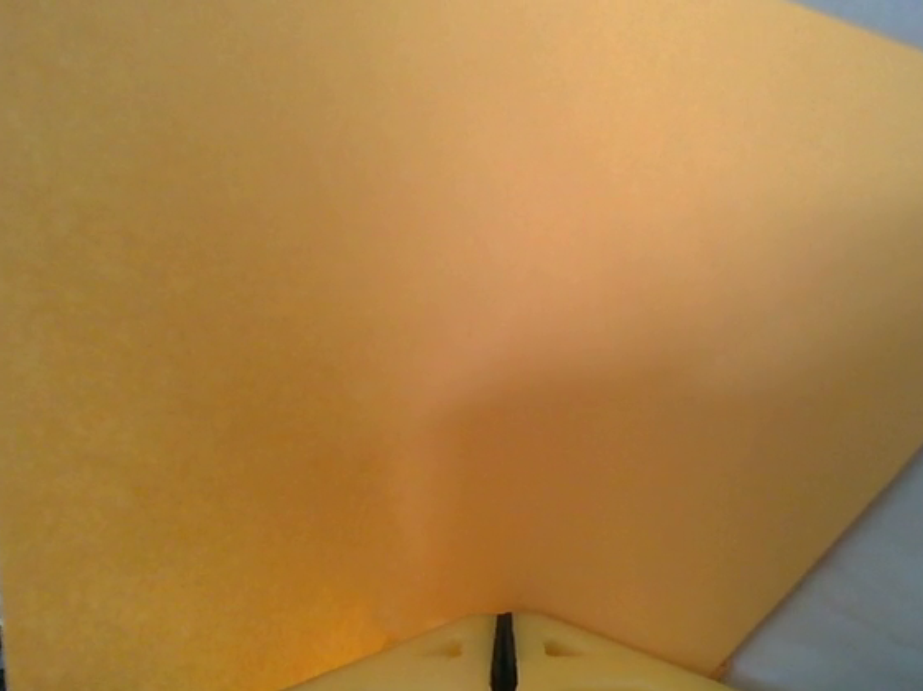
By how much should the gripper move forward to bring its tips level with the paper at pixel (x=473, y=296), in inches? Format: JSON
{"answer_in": 0.4}
